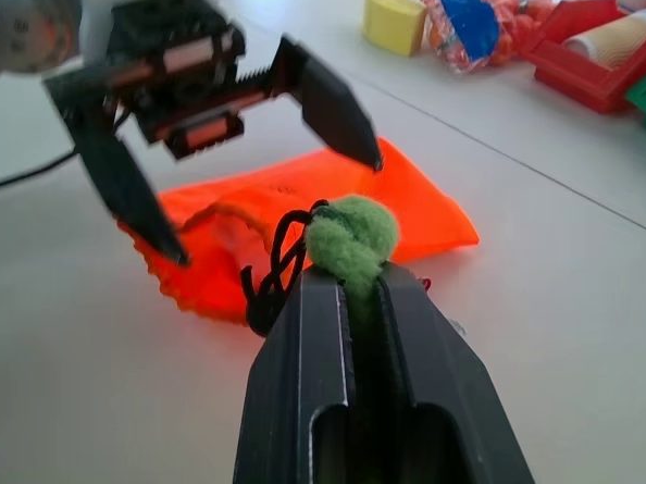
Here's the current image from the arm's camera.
Q: please estimate depth for the lime-green tuft at (x=350, y=242)
Give it in inches. Reply in plain English.
A: The lime-green tuft at (x=350, y=242) lies at roughly 3.4 in from the camera.
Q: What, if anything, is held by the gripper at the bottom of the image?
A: The gripper is holding a fuzzy green object between its fingers.
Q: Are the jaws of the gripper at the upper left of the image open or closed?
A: The jaws of that gripper are open, with a wide gap between them.
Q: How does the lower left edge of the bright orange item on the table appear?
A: The edge appears ruffled, with a wavy, scalloped outline.
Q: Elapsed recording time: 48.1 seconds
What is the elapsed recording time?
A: The elapsed recording time is 48.1 seconds.
Q: Find the distance between the surface at (x=394, y=38) and the lime-green tuft at (x=350, y=242). Give it in inches. Reply in plain English.
A: The 3D distance between the surface at (x=394, y=38) and the lime-green tuft at (x=350, y=242) comes to 19.4 in.
